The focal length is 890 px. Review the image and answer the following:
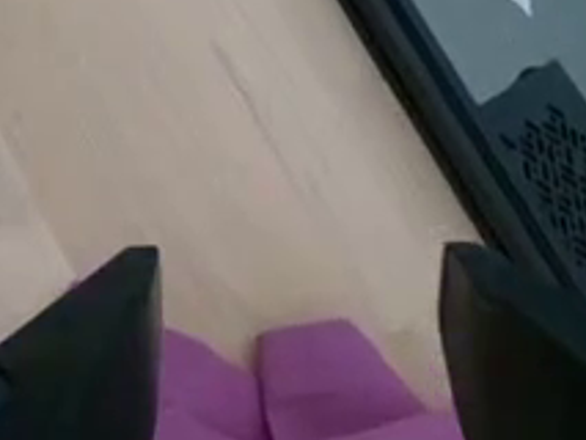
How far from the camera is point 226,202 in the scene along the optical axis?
0.345 meters

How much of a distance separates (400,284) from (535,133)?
43.8 cm

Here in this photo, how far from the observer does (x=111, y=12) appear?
1.134 feet

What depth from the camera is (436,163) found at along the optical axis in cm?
38.3

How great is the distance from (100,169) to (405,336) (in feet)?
0.442

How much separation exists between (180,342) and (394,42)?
15.6 cm

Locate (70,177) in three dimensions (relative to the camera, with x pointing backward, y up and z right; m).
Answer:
(-0.324, 0.016, -0.083)

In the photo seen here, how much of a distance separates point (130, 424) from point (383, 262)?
0.923 feet

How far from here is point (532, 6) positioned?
155.0 cm

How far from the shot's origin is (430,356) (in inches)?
14.15

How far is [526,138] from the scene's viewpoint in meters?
0.754

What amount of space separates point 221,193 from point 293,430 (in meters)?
0.092

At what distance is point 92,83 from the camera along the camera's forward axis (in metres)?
0.335

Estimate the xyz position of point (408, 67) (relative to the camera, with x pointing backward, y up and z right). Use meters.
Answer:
(-0.377, 0.065, 0.048)

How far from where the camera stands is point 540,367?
0.083 metres

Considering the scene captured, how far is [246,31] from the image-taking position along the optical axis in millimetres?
366

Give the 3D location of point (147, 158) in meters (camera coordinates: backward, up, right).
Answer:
(-0.337, 0.024, -0.056)
